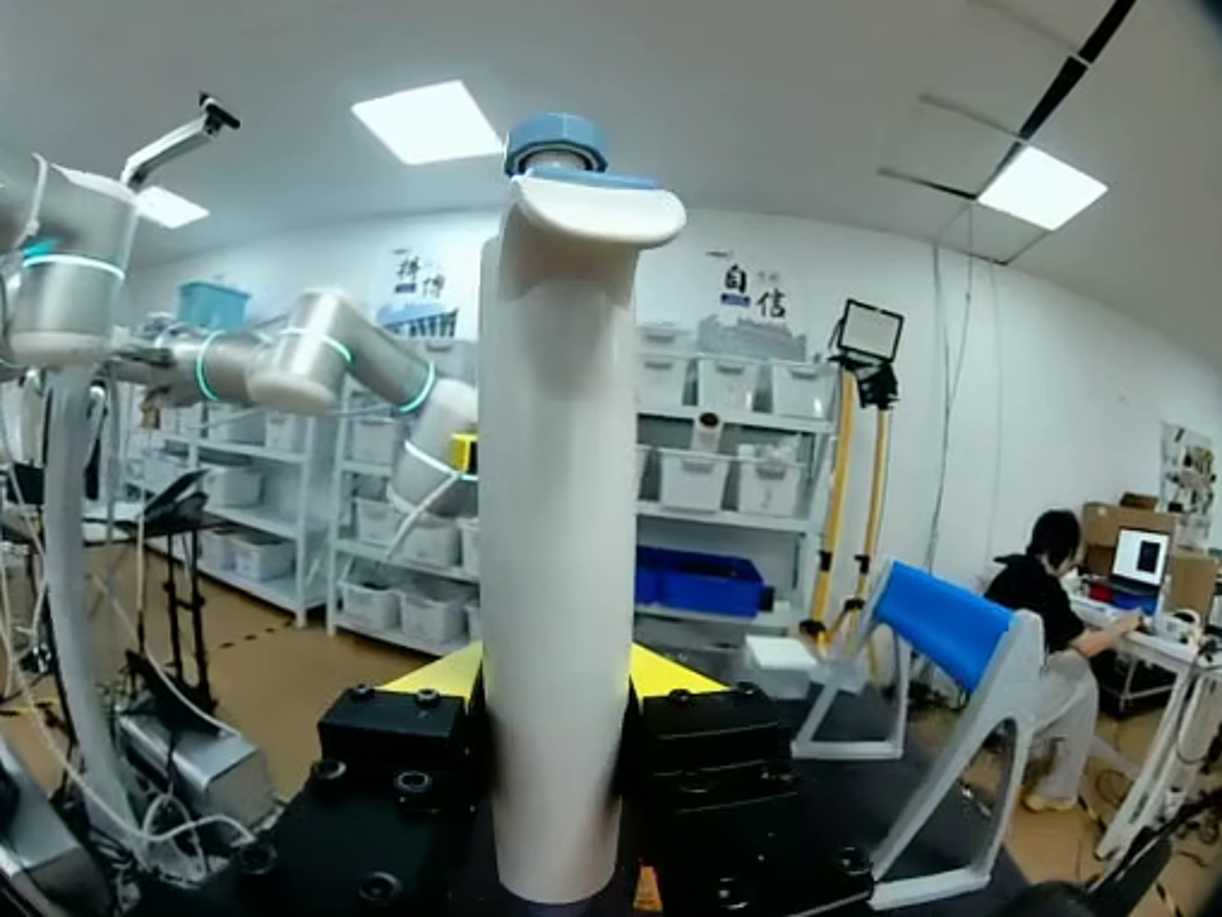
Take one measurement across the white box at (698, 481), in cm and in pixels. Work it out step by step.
Actual span ≈ 25.3 cm
Endpoints: (661, 477), (723, 484)
Span in pixels = √((723 - 661)² + (484 - 477)²) = 62 px
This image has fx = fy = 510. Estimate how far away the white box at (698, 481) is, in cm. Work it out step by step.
Depth = focal length × actual span / span in pixels = 510 × 25.3 / 62 = 208.1 cm
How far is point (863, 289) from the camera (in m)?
2.33
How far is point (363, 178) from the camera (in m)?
2.57
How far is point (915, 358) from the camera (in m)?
2.25
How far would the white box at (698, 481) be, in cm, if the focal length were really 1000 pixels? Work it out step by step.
Depth = focal length × actual span / span in pixels = 1000 × 25.3 / 62 = 408.1 cm
